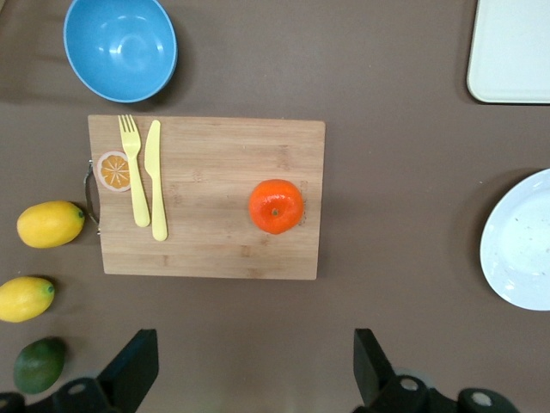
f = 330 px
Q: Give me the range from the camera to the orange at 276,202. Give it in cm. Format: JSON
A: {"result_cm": 42.8}
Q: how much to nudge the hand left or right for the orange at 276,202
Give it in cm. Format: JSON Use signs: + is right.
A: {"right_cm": 0.8}
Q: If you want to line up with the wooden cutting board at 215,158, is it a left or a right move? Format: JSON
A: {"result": "left"}
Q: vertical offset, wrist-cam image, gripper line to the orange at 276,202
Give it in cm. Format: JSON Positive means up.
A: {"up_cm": 4.9}
